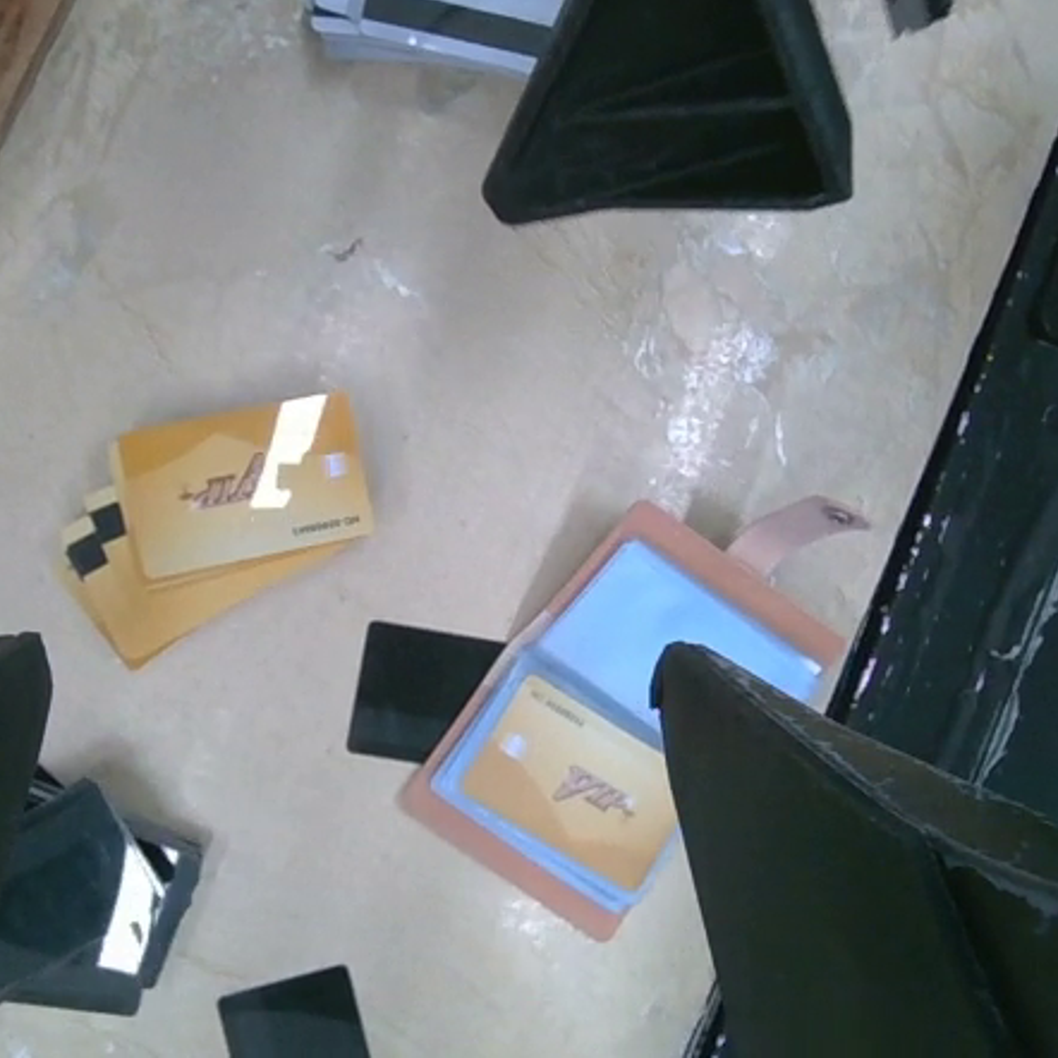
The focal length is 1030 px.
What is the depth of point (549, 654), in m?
0.401
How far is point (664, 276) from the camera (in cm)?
41.8
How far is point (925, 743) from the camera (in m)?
0.426
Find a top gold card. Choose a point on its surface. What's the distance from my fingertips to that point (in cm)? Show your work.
Where the fingertips would meet: pixel (348, 661), depth ~ 14.8 cm
Top gold card: pixel (242, 482), depth ~ 37.7 cm
Forward = object depth - fingertip depth = 37.7 - 14.8 = 22.9 cm
Right of the fingertips ~ -5.1 cm
Down from the fingertips ~ -2.8 cm
Straight-line distance = sqrt(forward**2 + right**2 + down**2) = sqrt(22.9**2 + (-5.1)**2 + (-2.8)**2) = 23.6 cm
